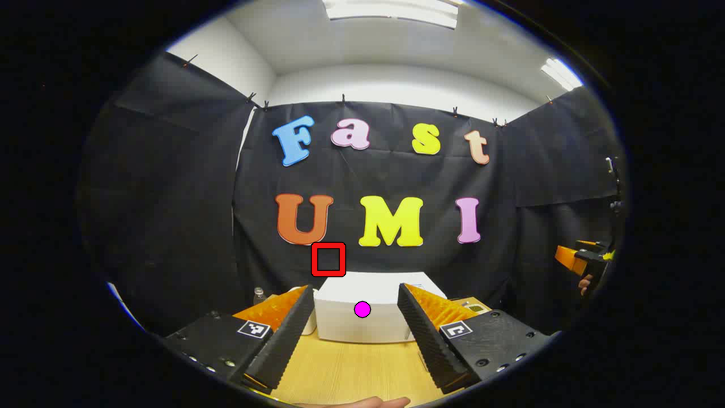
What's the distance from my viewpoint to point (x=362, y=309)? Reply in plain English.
The camera is 43.0 cm from point (x=362, y=309).

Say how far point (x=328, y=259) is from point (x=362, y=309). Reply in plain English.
Straight line: 45.4 cm.

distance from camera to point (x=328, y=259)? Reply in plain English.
Looks like 85.4 cm.

